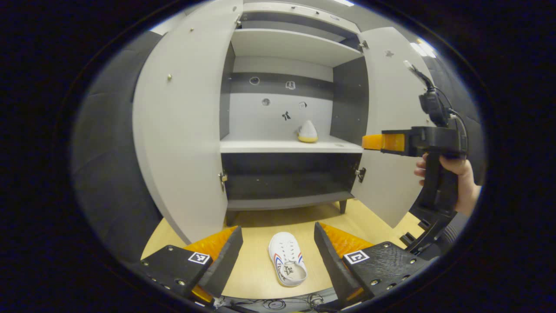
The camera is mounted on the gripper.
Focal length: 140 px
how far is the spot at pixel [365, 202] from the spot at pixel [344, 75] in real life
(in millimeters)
573 mm
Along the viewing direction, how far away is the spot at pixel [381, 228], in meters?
0.363 m
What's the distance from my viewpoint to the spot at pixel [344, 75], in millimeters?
445 mm
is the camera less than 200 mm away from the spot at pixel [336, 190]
No
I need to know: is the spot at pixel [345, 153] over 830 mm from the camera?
No
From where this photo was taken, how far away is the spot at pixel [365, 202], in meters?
0.376 m
